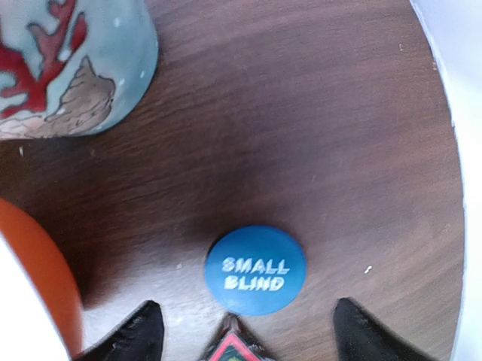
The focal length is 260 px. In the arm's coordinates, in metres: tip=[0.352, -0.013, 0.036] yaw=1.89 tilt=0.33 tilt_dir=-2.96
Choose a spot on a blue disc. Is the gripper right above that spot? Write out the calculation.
Blue disc: pixel (254, 271)
Spot straight below the gripper: (246, 290)
Error right in the image ≈ 0.004 m
Error up in the image ≈ 0.010 m
Image right, in the arm's axes = (cos(yaw), sin(yaw)) = (cos(1.89), sin(1.89)) = (-0.314, 0.949)
Image up, in the arm's axes = (-sin(yaw), cos(yaw)) = (-0.949, -0.314)
Move = error right × image right + error up × image up = 0.004 × (-0.314, 0.949) + 0.010 × (-0.949, -0.314) = (-0.011, 0.001) m
Target = tip + move = (0.352, -0.013) + (-0.011, 0.001) = (0.341, -0.012) m
Length of the move = √((-0.011)² + 0.001²) = 0.011 m
Lined up (within 0.02 m)? 0.011 < 0.02, so yes
